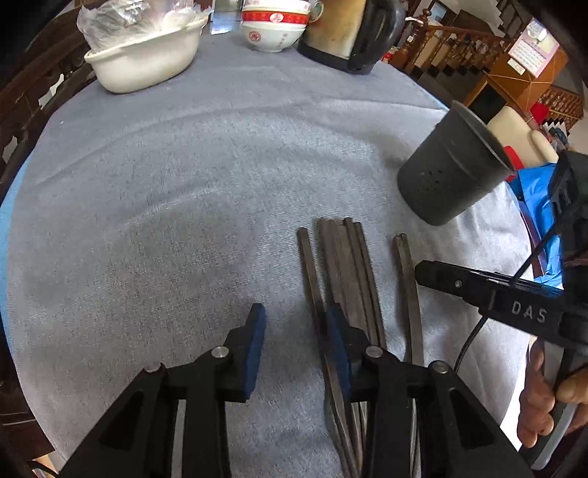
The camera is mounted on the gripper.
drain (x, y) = drain not found
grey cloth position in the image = column 184, row 184
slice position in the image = no slice visible
